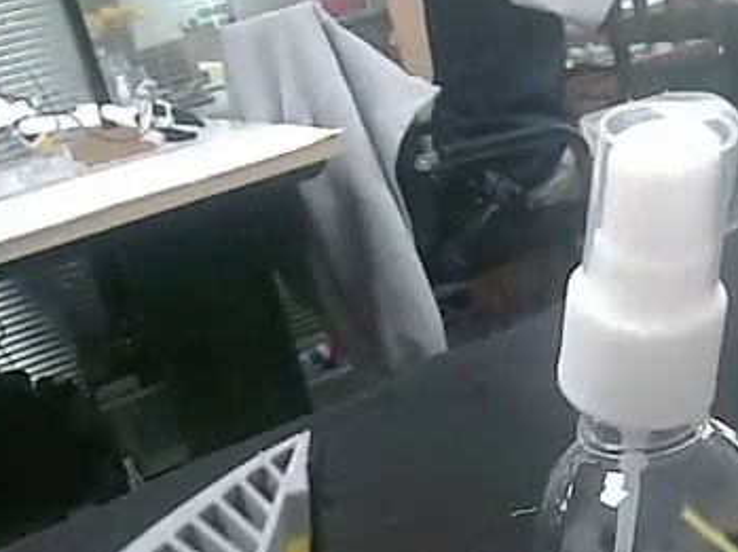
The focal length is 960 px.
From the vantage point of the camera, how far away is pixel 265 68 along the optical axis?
5.584ft

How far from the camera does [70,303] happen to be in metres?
2.102

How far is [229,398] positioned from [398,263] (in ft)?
1.190

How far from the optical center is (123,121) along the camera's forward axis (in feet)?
5.959

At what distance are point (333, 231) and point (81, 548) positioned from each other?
4.272 feet

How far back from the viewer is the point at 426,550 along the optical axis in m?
0.325

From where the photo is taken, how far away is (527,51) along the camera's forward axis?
5.126 ft

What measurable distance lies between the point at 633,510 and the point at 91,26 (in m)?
2.352

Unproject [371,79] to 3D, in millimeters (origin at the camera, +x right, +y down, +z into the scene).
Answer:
(4, -333, 1633)

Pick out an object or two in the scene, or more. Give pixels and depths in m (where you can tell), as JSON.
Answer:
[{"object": "black office chair", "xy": [502, 178], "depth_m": 1.584}, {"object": "grey jacket", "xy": [356, 149]}, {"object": "office desk", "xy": [113, 178]}]

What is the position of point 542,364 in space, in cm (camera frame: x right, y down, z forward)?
(8.2, 4.2, 45.0)

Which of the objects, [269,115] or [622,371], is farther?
[269,115]

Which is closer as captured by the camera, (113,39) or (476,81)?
(476,81)

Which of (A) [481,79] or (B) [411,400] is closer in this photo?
(B) [411,400]

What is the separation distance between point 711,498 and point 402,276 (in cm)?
151.4

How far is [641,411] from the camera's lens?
13.4 cm

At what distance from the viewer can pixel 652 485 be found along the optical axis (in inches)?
5.40

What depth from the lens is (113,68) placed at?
2329 mm
